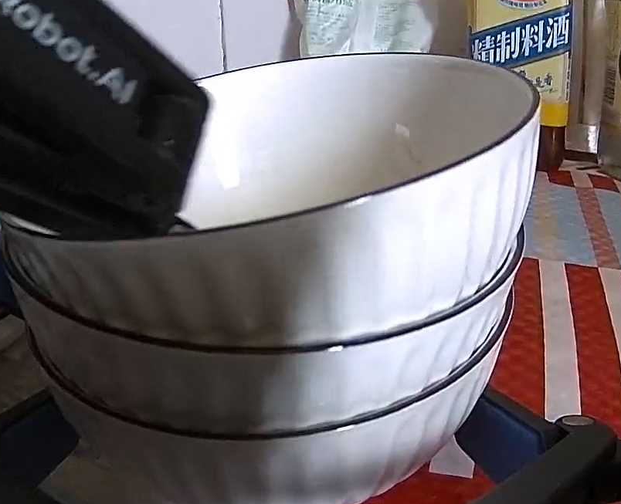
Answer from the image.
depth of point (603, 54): 38 centimetres
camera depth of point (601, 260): 26 centimetres
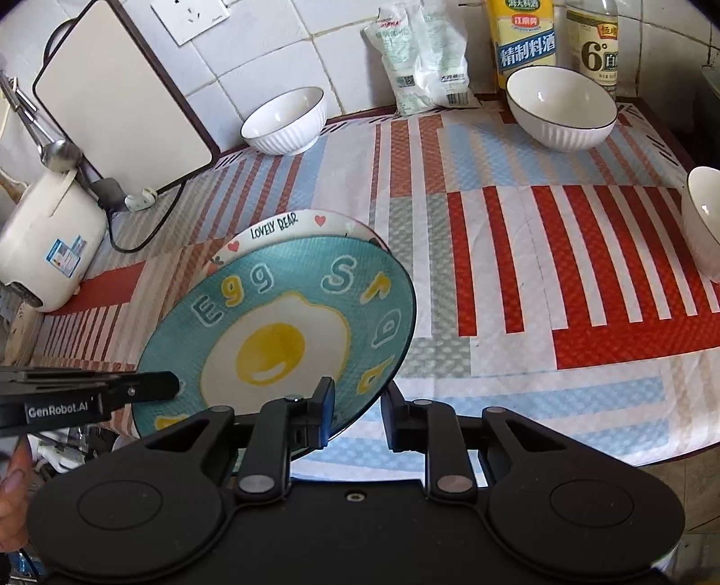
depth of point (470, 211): 27 centimetres
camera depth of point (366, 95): 39 centimetres
